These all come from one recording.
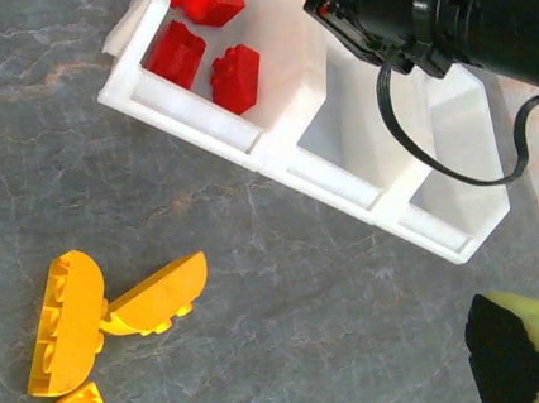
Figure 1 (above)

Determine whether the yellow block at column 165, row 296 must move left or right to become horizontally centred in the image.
right
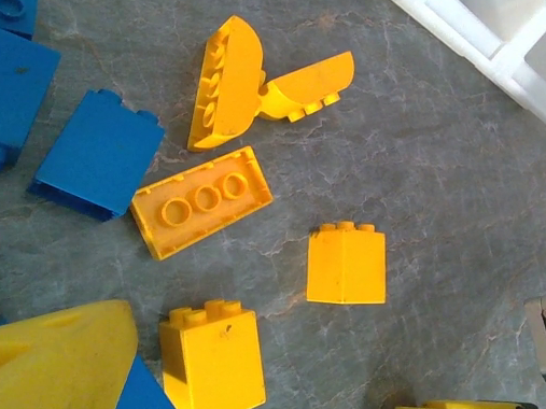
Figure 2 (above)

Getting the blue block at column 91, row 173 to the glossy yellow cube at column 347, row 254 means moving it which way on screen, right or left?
right
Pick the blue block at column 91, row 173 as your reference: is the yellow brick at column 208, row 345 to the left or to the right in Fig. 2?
right
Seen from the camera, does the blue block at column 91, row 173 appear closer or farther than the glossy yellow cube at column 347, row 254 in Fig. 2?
closer
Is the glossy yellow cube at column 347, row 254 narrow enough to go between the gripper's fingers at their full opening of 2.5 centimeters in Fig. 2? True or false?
false
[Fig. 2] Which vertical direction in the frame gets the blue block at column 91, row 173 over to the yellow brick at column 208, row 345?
down
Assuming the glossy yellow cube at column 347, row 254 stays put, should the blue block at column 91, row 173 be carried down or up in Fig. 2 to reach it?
down
